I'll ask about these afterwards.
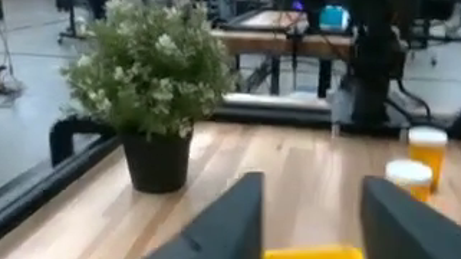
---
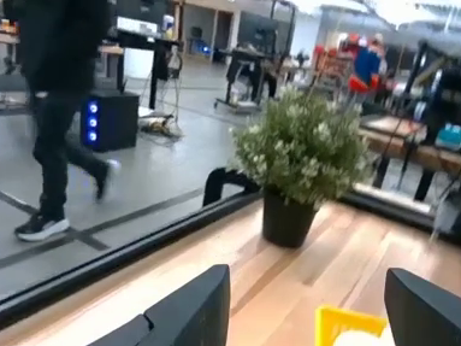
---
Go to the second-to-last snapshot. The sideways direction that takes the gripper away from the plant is right.
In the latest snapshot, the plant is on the right.
